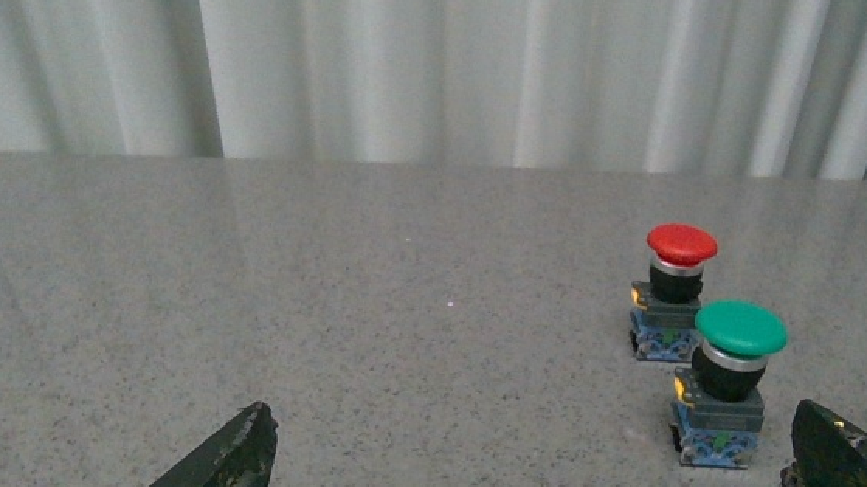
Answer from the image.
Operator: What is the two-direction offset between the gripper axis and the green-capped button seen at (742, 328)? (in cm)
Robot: Right 11.1 centimeters / down 8.2 centimeters
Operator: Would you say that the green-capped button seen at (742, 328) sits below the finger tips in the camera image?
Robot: No
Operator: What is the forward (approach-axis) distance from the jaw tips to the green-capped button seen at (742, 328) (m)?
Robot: 0.145 meters
